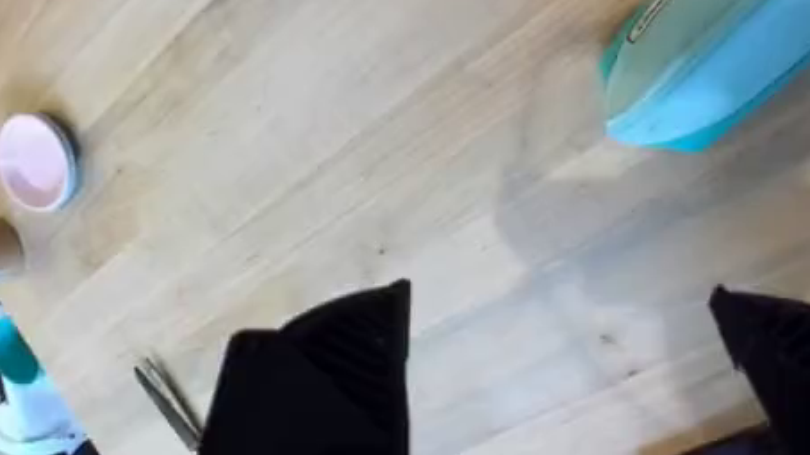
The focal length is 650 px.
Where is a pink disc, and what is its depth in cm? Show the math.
Location: (34, 159)
Edge pixels: (37, 113), (37, 211)
Span in the image = 211 - 113 = 98 px
Real span ≈ 8.3 cm
Depth = focal length * real span / span in the image = 650 * 8.3 / 98 = 55.1 cm
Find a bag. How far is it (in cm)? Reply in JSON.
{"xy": [757, 22], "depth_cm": 27.4}
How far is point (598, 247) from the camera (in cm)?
40.1
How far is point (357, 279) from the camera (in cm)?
46.5
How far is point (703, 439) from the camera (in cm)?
40.6
